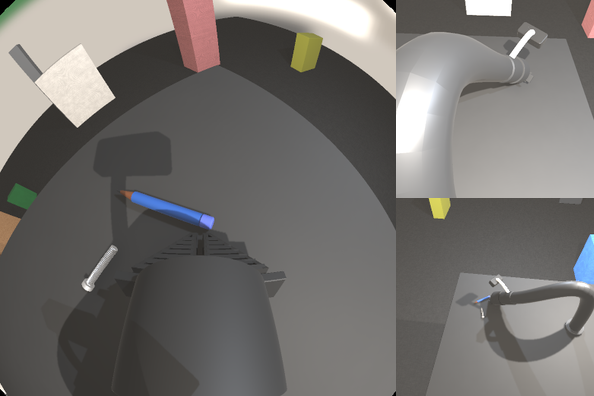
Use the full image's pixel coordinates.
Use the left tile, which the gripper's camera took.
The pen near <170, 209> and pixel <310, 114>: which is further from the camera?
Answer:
pixel <310, 114>
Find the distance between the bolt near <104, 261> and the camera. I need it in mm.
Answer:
129 mm
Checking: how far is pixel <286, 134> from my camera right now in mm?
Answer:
154 mm
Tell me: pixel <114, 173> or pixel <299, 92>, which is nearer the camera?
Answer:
pixel <114, 173>
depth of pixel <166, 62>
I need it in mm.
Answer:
1968 mm
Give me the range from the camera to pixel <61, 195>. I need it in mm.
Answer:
177 mm
